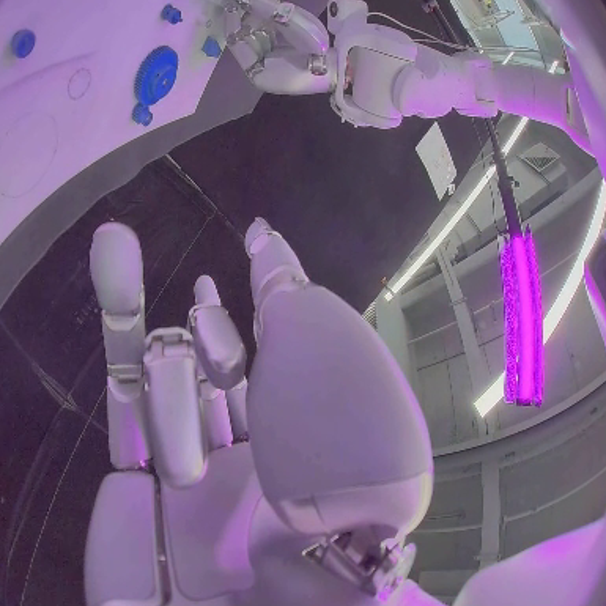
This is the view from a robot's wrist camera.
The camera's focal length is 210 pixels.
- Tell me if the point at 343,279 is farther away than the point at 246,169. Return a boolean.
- true
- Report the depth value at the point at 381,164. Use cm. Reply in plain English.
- From where the picture was taken, the point at 381,164 is about 97.4 centimeters away.
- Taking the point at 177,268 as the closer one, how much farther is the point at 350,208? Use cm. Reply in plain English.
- The additional distance from the camera to the point at 350,208, beyond the point at 177,268, is 33.3 centimeters.
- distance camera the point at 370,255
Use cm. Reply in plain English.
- The range from the camera to the point at 370,255 is 115.8 centimeters.
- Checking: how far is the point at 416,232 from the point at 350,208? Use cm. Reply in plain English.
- distance from the point at 416,232 to the point at 350,208 is roughly 43.9 centimeters
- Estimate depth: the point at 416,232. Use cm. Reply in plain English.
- The distance between the lens and the point at 416,232 is 114.2 centimeters.
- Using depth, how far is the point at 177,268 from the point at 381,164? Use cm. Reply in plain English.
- Measured point to point, the point at 177,268 and the point at 381,164 are 103.0 centimeters apart.
